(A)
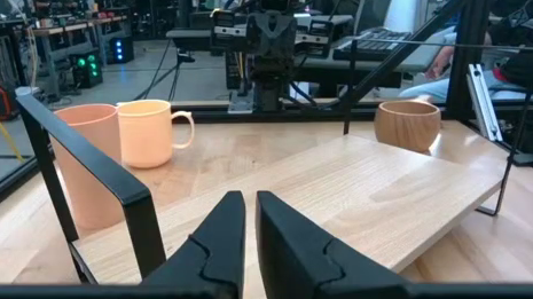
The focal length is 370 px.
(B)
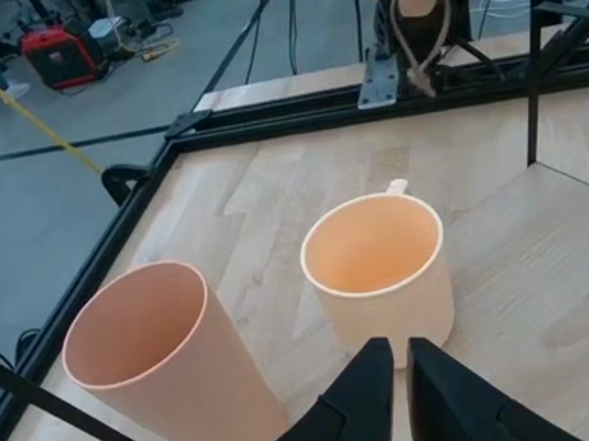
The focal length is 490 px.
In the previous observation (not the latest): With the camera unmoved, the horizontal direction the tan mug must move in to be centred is right.
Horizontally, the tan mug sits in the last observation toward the left.
